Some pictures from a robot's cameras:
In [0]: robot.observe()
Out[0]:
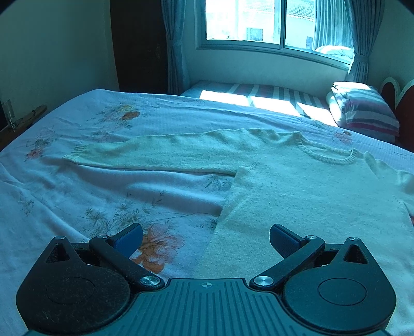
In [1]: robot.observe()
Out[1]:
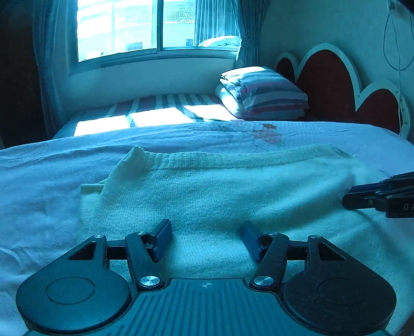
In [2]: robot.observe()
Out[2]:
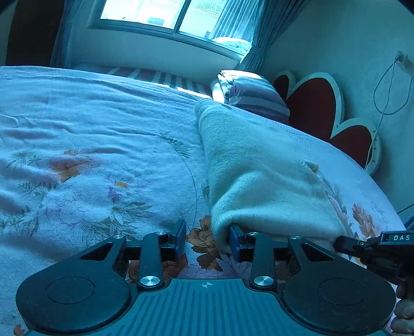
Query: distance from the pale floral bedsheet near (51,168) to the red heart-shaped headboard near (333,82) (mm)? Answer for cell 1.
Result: roughly 1516 mm
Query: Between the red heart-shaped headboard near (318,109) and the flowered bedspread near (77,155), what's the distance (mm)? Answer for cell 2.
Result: roughly 1518 mm
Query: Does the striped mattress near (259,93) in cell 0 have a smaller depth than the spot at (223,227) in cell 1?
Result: no
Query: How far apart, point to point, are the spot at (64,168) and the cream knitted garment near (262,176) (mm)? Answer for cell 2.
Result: roughly 194 mm
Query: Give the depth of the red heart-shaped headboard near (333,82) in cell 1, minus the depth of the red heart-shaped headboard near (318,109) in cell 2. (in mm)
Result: -207 mm
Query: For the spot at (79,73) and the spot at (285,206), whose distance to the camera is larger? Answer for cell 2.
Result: the spot at (79,73)
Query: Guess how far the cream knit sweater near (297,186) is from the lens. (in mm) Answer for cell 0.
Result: roughly 297 mm
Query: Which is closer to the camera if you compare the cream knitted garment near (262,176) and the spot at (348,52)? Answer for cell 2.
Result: the cream knitted garment near (262,176)
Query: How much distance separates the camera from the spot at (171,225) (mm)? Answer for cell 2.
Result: roughly 153 mm
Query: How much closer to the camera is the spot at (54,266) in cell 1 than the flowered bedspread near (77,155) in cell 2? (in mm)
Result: 112 mm
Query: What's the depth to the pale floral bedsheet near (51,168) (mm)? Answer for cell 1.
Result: roughly 231 mm
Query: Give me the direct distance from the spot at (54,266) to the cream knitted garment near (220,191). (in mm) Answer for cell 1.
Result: roughly 159 mm
